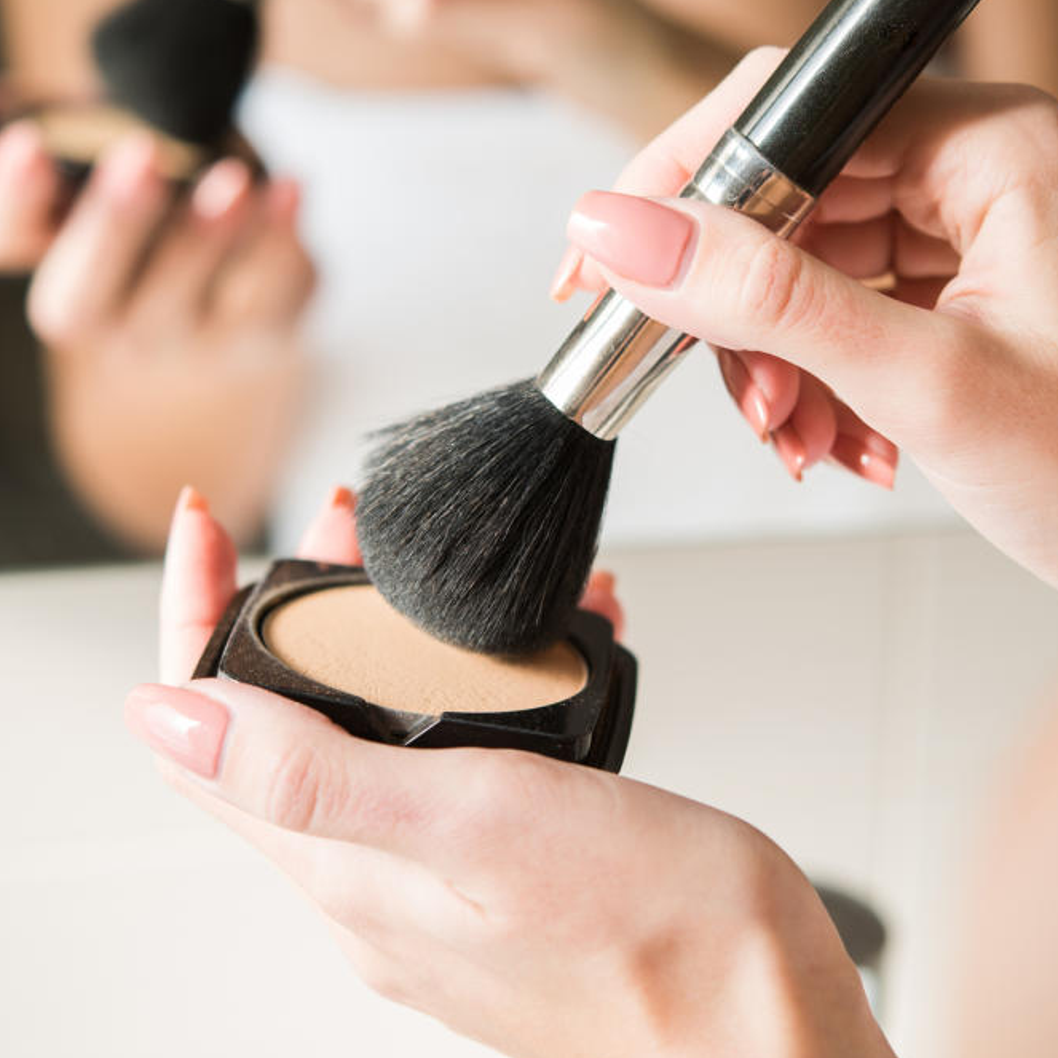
Judging from the image, the compact powder case at (x=423, y=671) is about 3in long.
Tip to tip, the black compact case at (x=514, y=728) measures about 3in.
Along the camera's viewing axis, the black compact case at (x=514, y=728) is 13in out.
As far as I can tell, the makeup brush at (x=554, y=434) is 14in from the camera.
